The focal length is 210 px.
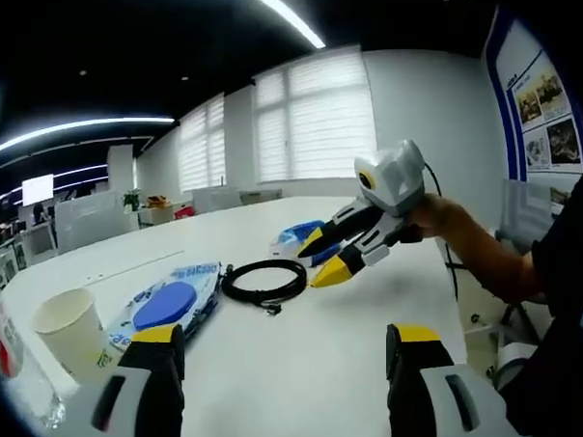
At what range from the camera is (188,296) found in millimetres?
217

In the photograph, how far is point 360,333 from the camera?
16.9 cm

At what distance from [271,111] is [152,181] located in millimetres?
4404

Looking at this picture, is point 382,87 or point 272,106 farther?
point 272,106

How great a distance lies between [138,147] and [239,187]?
428.5 cm

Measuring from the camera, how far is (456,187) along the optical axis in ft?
5.277

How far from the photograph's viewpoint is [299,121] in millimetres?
2470

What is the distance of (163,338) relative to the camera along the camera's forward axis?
0.073 metres

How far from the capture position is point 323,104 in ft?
7.405

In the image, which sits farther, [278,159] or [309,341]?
[278,159]

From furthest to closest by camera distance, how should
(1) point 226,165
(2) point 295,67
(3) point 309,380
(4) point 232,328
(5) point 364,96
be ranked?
(1) point 226,165 → (2) point 295,67 → (5) point 364,96 → (4) point 232,328 → (3) point 309,380

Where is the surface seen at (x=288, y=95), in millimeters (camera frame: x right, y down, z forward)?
(-43, -1724, 2472)

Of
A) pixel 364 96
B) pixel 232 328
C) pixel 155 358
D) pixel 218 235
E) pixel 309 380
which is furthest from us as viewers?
pixel 364 96

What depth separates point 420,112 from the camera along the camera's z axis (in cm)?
166.2

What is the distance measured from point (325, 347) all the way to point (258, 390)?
0.073 meters

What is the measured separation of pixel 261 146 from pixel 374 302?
9.552ft

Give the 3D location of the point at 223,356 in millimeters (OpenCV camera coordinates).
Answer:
(-62, 123, 146)

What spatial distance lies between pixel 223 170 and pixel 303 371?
138.09 inches

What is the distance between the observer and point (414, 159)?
17.6cm

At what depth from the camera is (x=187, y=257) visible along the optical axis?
0.414 metres

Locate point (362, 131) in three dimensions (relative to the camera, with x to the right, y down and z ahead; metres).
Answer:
(0.810, -1.008, 2.101)

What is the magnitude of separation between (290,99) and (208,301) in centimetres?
284.9

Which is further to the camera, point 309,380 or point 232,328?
point 232,328
